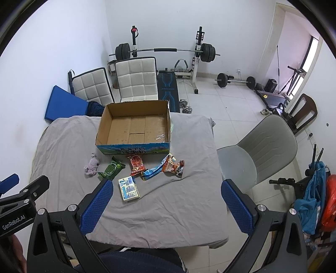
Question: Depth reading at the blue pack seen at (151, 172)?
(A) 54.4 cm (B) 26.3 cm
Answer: A

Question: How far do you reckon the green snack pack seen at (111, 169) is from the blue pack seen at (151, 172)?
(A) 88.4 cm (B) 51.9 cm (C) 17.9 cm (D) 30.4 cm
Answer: C

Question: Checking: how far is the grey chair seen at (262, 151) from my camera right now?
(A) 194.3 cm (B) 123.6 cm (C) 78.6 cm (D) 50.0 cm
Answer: C

